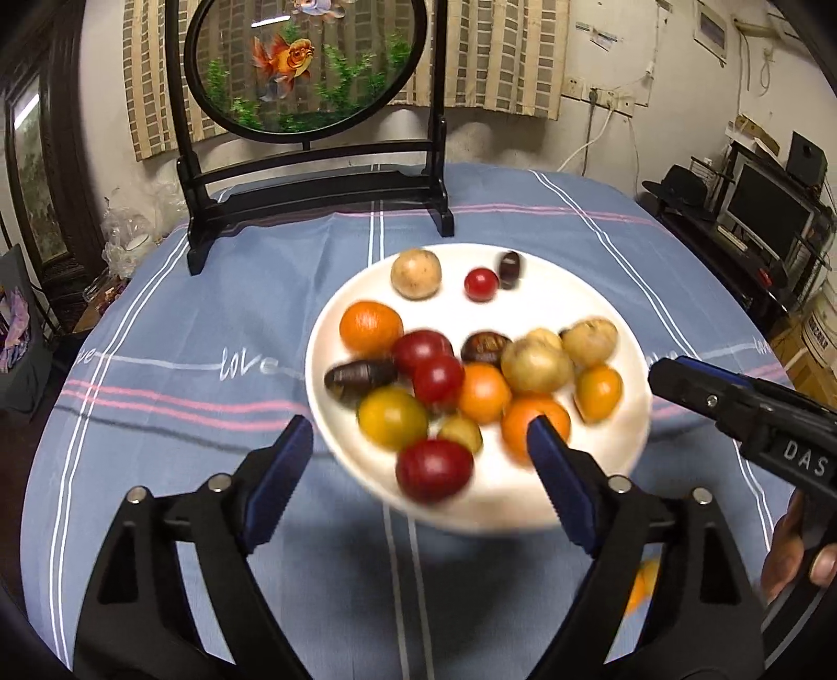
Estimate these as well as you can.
What would you say the width of the red fruit is?
(1) 1.1 inches
(2) 0.6 inches
(3) 2.1 inches
(4) 4.1 inches
(1) 1.1 inches
Between the red fruit and the white plate, which is at greater depth?
(1) the white plate
(2) the red fruit
(1) the white plate
Between the red fruit at column 437, row 380 and the white plate at column 550, row 293, how far is it?
(1) 11.1 inches
(2) 6.7 inches
(2) 6.7 inches
